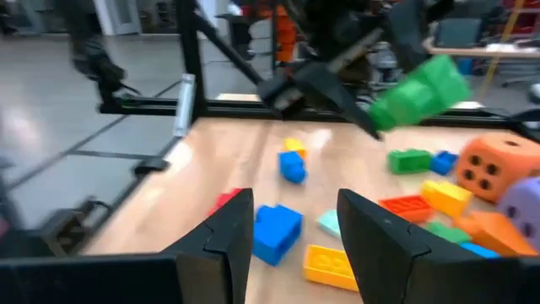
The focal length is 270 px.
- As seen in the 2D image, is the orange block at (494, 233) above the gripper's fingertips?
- No.
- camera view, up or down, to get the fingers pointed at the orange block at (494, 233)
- The gripper should go down.
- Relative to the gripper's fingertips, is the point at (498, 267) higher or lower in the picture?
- The point at (498, 267) is lower in the picture.
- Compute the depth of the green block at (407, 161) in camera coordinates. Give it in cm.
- 45.5 centimeters.
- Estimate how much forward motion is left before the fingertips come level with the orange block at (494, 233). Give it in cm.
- 16.0 centimeters.
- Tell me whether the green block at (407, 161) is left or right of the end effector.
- Going by the photo, right.
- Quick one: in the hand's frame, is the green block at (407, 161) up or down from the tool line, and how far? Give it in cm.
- Move the gripper 11.7 centimeters down.
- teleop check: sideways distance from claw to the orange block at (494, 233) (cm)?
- About 24.3 centimeters to the right.
